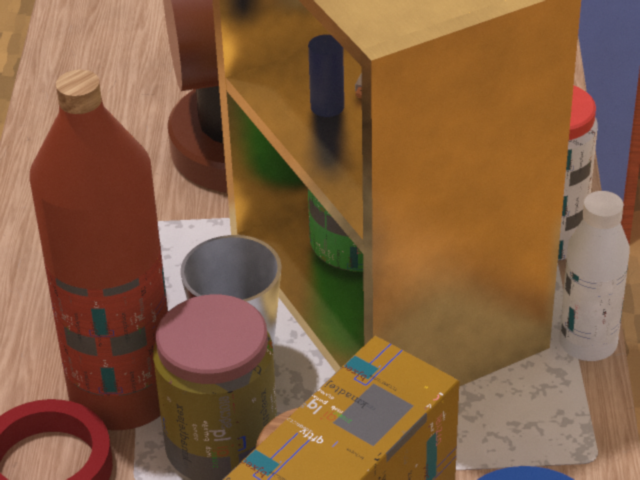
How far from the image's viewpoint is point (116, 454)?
1.369 meters

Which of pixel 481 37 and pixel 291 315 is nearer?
pixel 481 37

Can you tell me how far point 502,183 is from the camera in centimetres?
128.6

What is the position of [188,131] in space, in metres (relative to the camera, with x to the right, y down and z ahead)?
(-0.121, -0.100, 1.611)

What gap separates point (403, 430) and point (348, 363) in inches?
2.49

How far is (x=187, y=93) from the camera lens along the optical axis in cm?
165.6

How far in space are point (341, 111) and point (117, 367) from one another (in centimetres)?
26.7

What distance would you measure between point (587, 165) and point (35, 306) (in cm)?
48.2

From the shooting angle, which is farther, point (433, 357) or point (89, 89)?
point (433, 357)

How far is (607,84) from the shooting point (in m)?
2.683

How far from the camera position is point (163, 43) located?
177.4 cm

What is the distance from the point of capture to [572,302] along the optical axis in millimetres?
1397

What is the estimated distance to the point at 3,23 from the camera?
11.268 feet

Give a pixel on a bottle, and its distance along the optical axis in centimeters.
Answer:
[100, 255], 126.0 centimeters

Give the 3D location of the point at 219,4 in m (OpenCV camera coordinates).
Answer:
(-0.079, -0.185, 1.374)

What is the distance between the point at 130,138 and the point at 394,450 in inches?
13.92

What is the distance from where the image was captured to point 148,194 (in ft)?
4.136

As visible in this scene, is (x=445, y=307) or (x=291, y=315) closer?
(x=445, y=307)

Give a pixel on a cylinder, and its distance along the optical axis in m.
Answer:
(326, 76), 1.353 m
